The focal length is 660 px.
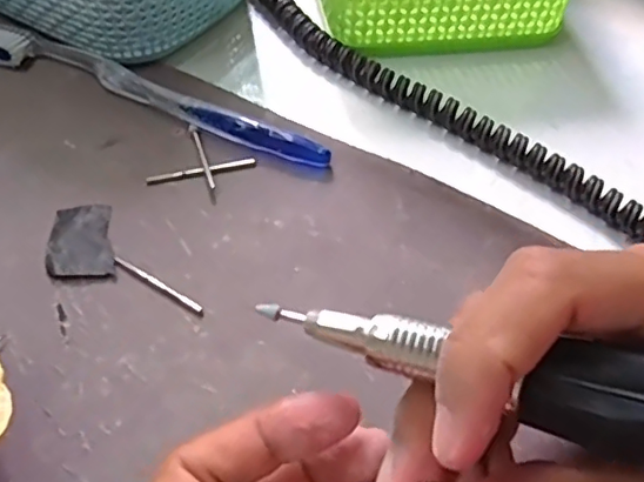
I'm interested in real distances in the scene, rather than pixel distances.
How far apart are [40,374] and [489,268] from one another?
0.159 m

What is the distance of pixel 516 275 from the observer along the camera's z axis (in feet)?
0.452

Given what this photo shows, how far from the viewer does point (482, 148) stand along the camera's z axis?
0.947ft

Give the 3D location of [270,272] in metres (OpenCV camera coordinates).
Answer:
(-0.018, 0.011, 0.246)

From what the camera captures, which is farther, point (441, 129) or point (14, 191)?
point (441, 129)

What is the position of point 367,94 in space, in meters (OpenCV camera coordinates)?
(0.022, -0.071, 0.311)

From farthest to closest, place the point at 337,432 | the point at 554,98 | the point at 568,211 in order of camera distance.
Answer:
the point at 554,98 → the point at 568,211 → the point at 337,432

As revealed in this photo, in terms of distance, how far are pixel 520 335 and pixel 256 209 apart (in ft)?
0.492

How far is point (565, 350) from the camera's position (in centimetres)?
14.3

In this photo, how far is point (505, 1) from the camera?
313 millimetres

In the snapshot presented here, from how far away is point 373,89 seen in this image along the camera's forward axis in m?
0.308

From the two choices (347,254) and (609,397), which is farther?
(347,254)

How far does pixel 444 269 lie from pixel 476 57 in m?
0.140

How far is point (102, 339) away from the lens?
0.229 m

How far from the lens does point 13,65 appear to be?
306 millimetres

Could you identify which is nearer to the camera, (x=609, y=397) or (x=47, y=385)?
(x=609, y=397)

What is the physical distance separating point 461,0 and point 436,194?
0.368ft

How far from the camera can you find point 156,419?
0.213 m

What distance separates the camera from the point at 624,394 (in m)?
0.134

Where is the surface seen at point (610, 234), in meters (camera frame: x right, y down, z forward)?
(0.119, -0.003, 0.265)

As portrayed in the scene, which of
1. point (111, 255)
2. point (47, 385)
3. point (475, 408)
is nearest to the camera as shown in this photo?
point (475, 408)

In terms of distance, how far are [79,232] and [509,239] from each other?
0.534 ft

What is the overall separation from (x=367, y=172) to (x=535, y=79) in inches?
4.69
